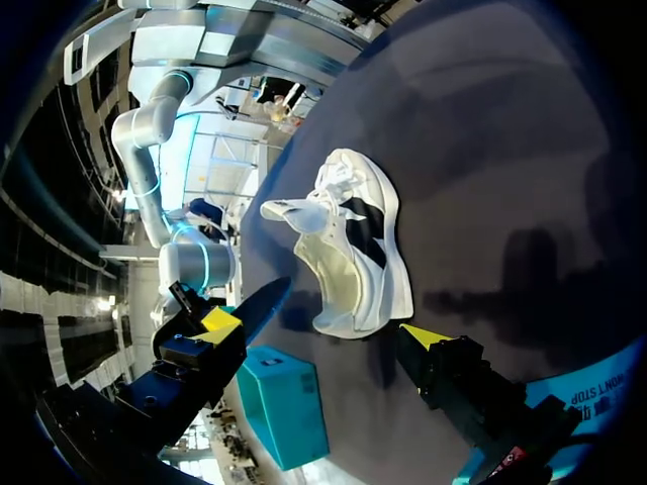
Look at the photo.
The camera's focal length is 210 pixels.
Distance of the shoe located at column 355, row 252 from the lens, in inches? Around 9.3 in.
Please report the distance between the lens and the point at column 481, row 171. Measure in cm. Estimated at 17.9 cm.
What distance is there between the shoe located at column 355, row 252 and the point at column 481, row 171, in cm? roughly 17.8 cm
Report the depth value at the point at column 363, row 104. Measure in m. Roughly 0.338 m from the viewpoint.
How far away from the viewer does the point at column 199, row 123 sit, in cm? The point at column 199, row 123 sits about 257.5 cm away.
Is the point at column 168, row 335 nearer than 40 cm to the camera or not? yes
